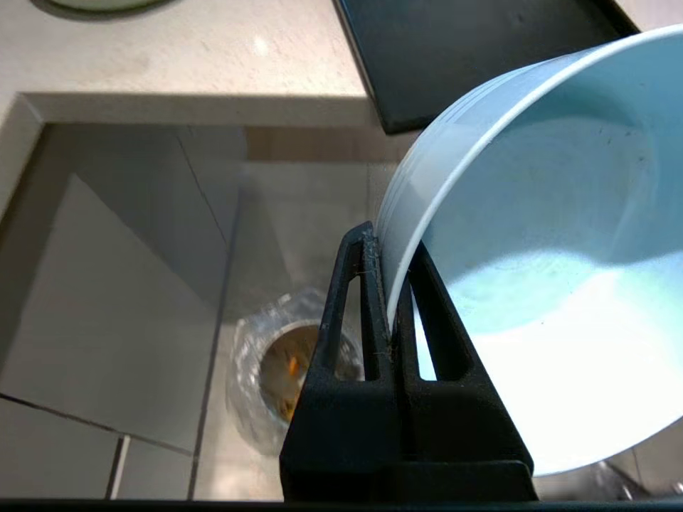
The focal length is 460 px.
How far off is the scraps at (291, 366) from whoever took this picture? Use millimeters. About 912mm.
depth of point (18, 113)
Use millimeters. It's roughly 393mm from the lens.
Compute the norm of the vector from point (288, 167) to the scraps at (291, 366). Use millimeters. roughly 659mm
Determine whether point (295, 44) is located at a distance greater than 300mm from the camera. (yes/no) yes
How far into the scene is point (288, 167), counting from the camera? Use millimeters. Close to 1363mm.
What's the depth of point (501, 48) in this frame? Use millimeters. I'd say 416mm.
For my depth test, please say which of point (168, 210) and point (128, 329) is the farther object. Point (168, 210), I'd say.
